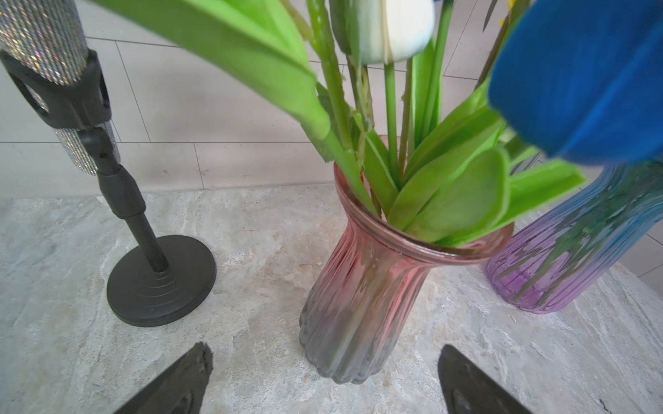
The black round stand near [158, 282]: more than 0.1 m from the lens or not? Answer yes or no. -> yes
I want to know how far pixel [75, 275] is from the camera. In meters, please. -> approx. 0.269 m
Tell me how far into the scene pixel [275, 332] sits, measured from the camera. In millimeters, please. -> approx. 267 mm
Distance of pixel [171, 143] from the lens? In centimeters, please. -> approx. 36.6 cm
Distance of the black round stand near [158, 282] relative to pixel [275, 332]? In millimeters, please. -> approx. 145 mm
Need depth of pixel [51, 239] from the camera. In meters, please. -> approx. 0.295 m
